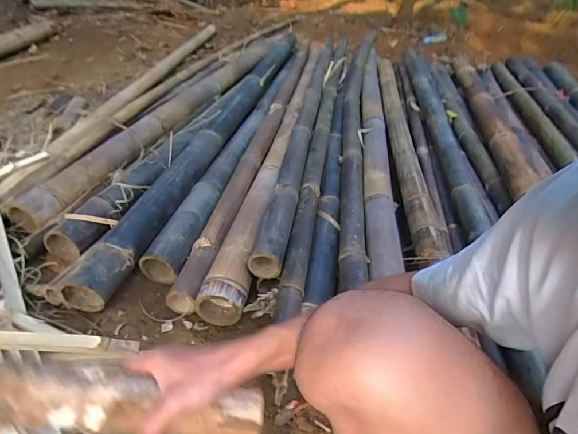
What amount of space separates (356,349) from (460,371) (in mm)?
77

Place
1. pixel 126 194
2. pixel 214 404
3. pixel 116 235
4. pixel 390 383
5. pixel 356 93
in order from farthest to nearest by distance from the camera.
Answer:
pixel 356 93 > pixel 126 194 > pixel 116 235 > pixel 214 404 > pixel 390 383

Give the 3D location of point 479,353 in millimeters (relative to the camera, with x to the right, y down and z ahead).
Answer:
(148, 106, 293)

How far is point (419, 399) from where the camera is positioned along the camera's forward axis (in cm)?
24.2

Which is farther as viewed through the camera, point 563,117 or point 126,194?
point 563,117

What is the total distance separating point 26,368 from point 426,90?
180.6 centimetres

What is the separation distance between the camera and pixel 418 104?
170.7cm

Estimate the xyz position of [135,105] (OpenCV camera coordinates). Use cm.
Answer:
(-60.7, -43.9, 149.0)

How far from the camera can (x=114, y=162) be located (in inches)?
45.24

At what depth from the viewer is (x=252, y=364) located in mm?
402

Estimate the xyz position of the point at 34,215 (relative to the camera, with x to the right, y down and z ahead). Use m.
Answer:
(-0.613, -0.003, 0.907)

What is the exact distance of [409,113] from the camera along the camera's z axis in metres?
1.65

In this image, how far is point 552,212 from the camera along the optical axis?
9.95 inches

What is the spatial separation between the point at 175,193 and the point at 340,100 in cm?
96.5

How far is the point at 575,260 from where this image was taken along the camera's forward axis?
0.24 meters

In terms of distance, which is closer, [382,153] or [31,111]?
[382,153]

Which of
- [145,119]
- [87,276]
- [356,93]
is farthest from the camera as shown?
[356,93]

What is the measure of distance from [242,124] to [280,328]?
1.19 m

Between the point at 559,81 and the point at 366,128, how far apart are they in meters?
1.17

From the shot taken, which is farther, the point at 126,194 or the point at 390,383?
the point at 126,194

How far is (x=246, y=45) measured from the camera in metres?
2.64

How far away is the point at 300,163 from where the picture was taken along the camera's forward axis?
3.734 ft

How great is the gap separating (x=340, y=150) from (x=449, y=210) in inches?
16.02
